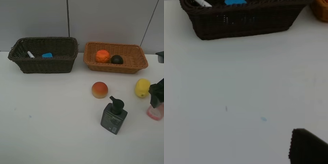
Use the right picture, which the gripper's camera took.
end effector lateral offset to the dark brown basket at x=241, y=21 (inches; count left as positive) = -2.3
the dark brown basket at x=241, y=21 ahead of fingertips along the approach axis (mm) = 388
